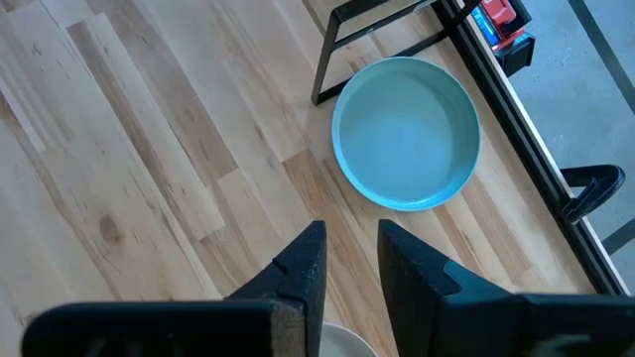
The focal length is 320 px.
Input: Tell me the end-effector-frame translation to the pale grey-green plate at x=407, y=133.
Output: right 93 mm, down 32 mm, forward 301 mm
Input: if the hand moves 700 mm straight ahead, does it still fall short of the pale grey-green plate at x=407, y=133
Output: no
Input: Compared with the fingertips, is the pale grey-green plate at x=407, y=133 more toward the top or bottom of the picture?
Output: top
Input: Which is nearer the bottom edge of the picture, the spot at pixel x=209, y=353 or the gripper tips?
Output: the spot at pixel x=209, y=353
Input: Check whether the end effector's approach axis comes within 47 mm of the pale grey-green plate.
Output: no
